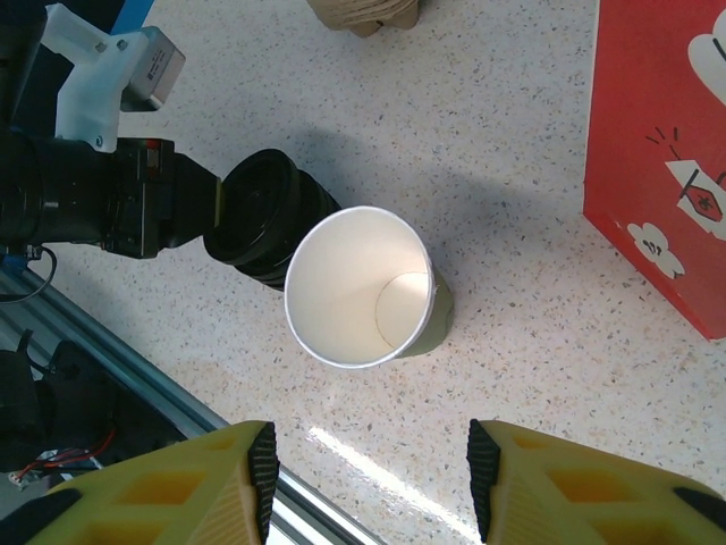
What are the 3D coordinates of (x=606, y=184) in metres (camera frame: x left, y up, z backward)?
(-0.126, 0.048, -0.229)

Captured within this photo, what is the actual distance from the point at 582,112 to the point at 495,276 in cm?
13.3

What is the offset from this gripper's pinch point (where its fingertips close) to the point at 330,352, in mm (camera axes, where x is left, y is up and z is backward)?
(20, -7, -154)

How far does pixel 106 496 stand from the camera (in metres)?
0.062

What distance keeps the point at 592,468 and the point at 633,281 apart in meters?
0.252

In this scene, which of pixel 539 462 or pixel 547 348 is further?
pixel 547 348

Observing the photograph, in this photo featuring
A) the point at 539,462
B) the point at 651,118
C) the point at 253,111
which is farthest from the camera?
the point at 253,111

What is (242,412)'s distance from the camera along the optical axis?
38.0 cm

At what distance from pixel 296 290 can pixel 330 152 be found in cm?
18.3

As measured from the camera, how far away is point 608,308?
28.3cm

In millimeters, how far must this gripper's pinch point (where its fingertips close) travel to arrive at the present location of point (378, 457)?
250

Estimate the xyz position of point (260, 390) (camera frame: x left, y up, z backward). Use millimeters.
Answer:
(89, -96, -377)

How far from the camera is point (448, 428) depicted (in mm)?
308

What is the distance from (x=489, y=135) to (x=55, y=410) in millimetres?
424

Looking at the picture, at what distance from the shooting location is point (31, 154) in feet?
0.690

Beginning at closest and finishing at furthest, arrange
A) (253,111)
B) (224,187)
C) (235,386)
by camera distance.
(224,187), (235,386), (253,111)

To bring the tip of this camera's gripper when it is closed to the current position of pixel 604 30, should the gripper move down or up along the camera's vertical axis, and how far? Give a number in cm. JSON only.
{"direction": "up", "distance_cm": 11.5}

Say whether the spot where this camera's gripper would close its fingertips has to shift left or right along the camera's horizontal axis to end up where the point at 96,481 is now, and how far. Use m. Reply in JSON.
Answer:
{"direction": "left", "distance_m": 0.042}

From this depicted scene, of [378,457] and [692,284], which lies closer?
[692,284]

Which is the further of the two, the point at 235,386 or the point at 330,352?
the point at 235,386

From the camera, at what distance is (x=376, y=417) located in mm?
331

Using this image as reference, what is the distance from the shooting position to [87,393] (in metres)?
0.408

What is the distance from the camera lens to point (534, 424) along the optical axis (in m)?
0.286

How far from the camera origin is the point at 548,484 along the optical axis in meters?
0.064

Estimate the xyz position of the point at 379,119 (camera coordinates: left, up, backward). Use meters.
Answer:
(-0.013, 0.136, -0.385)

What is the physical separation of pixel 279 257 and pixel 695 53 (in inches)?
9.90

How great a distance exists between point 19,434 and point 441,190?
37.6cm
